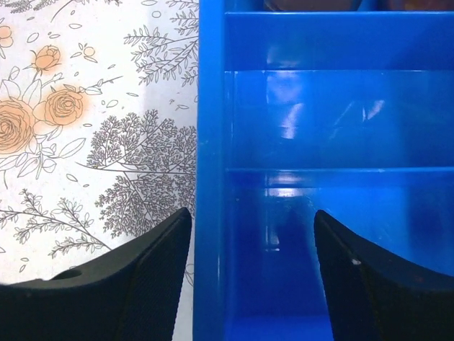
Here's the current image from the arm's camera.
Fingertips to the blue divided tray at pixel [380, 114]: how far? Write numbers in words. Twelve centimetres.
